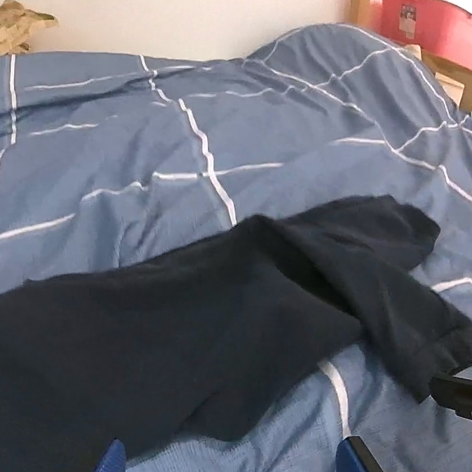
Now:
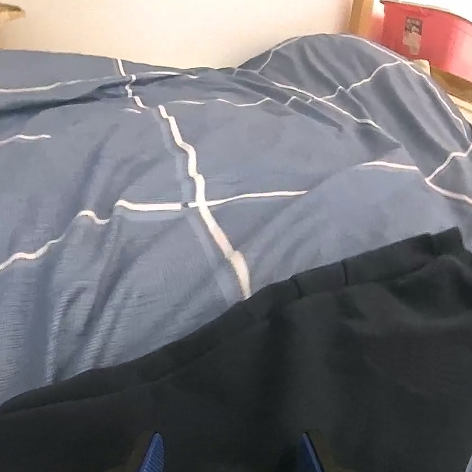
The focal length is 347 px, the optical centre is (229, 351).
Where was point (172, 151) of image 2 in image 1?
[190, 137]
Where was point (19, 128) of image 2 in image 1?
[65, 118]
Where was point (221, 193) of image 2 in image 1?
[226, 166]
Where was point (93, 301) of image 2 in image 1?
[143, 230]
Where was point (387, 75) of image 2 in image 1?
[376, 62]
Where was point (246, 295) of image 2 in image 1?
[237, 226]
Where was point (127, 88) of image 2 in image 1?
[150, 81]
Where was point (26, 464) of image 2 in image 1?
[107, 301]
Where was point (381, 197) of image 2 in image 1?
[345, 165]
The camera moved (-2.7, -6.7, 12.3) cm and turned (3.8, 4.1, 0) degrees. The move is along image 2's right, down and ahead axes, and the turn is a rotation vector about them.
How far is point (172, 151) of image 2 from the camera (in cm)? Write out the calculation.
In image 1: (190, 137)
Lens distortion: too large to triangulate
Depth by eye ≈ 31.1 cm
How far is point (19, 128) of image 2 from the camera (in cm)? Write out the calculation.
In image 1: (65, 118)
Lens distortion: too large to triangulate
Depth by eye ≈ 36.2 cm
